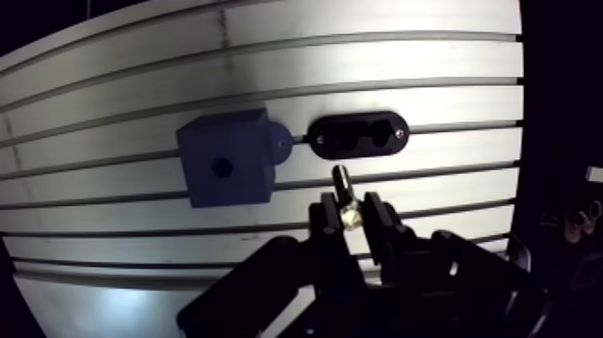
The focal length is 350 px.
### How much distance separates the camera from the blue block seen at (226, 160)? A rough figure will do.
approx. 30cm

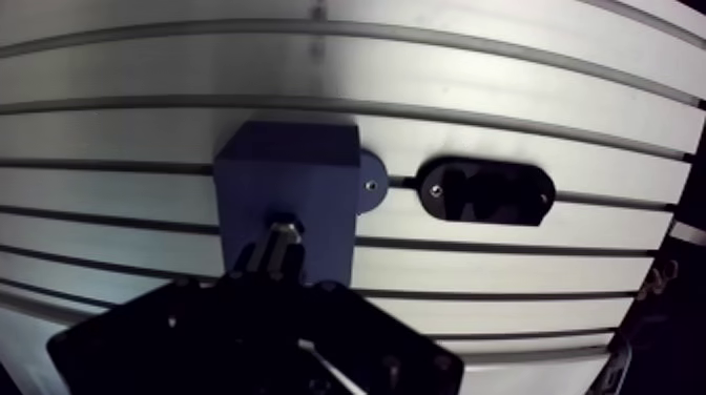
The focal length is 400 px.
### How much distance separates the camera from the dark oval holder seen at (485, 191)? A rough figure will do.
approx. 26cm

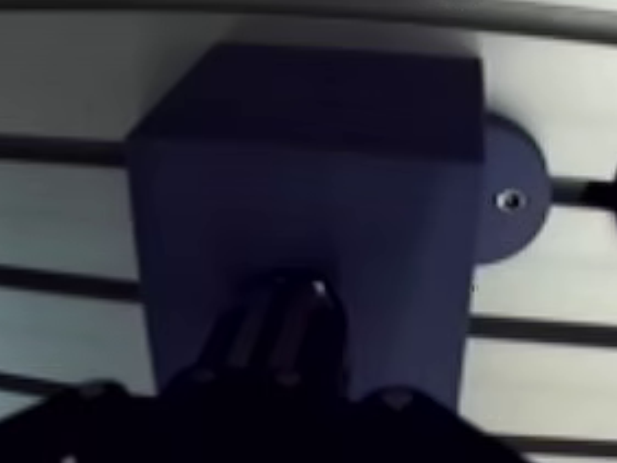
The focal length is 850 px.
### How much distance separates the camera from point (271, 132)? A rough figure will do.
approx. 17cm

